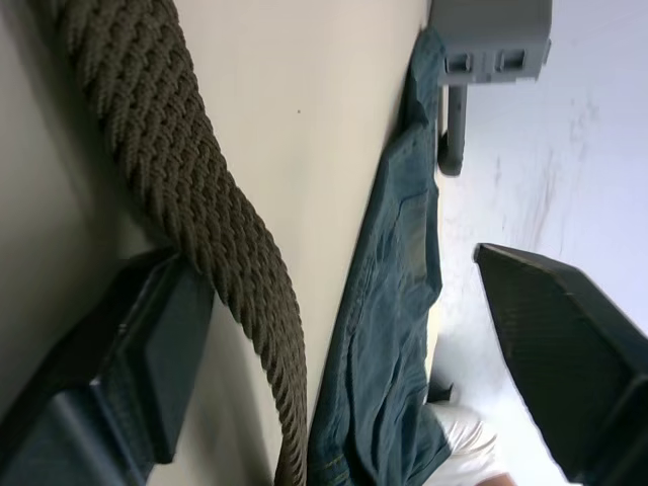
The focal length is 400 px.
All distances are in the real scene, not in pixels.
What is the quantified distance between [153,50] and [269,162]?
1.94 inches

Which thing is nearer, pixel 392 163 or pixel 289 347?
pixel 289 347

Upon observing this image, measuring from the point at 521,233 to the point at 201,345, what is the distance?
0.91 meters

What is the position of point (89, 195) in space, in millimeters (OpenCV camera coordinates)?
(-37, -7, 62)

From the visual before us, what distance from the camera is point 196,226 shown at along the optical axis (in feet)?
0.22

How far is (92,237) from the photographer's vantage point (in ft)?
0.21

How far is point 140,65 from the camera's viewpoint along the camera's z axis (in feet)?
0.20

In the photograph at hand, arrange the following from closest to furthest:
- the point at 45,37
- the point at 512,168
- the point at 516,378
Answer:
the point at 45,37 < the point at 516,378 < the point at 512,168

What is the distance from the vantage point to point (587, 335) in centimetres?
6.3

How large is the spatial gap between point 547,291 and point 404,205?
0.653 feet

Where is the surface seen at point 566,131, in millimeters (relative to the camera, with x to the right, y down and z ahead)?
(433, -196, 700)

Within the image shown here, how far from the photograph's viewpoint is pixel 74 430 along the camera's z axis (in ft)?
0.18

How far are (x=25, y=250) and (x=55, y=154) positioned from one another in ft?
0.05

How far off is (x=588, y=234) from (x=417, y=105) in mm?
733

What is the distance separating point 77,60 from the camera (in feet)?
0.18

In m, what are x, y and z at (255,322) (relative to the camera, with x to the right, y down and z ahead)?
(-0.014, 0.016, 0.079)

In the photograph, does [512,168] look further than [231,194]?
Yes

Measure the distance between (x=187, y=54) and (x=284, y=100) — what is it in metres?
0.05

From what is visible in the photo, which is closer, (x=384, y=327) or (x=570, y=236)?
(x=384, y=327)

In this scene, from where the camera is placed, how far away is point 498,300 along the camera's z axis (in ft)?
0.30

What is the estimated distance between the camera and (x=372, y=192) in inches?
8.39

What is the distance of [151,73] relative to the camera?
6.1 centimetres

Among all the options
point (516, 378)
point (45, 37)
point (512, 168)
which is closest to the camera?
point (45, 37)
